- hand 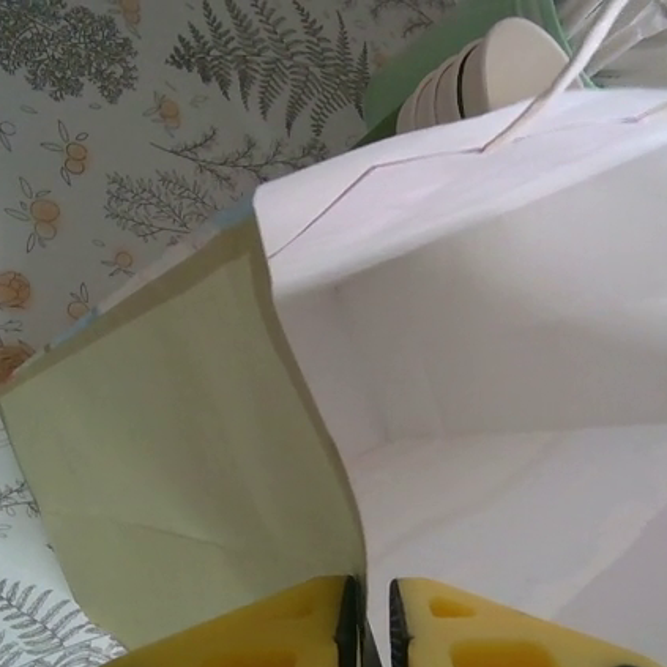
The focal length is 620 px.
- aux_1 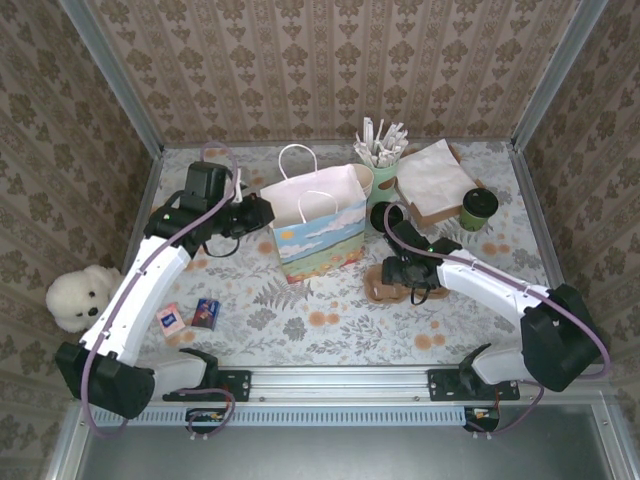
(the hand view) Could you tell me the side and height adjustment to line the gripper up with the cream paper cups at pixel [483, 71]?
Right 52 millimeters, up 76 millimeters.
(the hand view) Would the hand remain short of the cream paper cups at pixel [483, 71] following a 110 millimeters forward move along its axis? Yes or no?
Yes.
